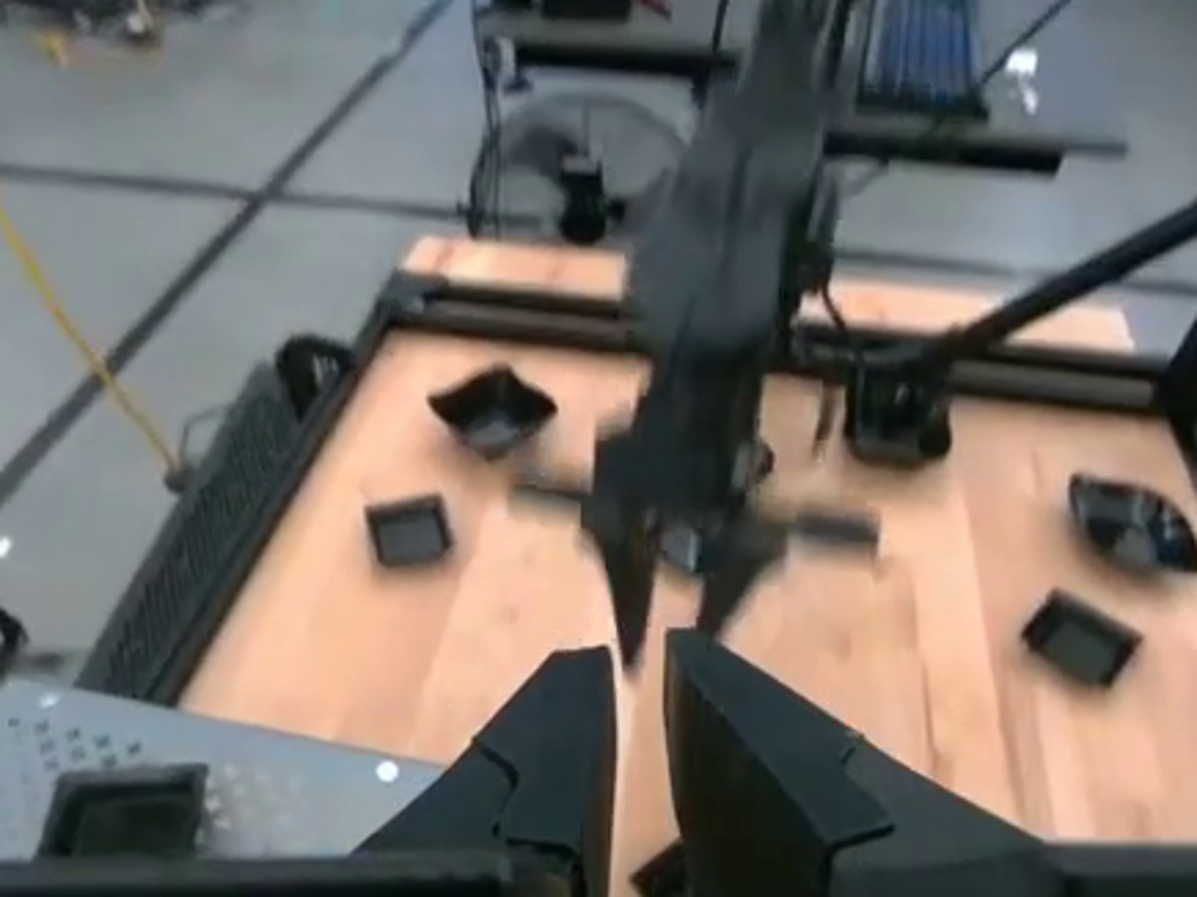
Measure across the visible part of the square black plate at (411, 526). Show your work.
True span ≈ 5.7 cm
Opposite edges: (372, 539), (445, 526)
Apparent span = √((445 − 372)² + (539 − 526)²) = 74 px
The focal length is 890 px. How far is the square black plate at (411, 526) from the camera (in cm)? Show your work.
Distance = focal length × true span ÷ apparent span = 890 × 5.7 ÷ 74 = 68.6 cm
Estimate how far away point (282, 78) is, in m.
3.579
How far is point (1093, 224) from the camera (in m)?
2.749
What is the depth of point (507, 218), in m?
2.126
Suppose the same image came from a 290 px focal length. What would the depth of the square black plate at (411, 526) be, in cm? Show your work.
Distance = focal length × true span ÷ apparent span = 290 × 5.7 ÷ 74 = 22.3 cm
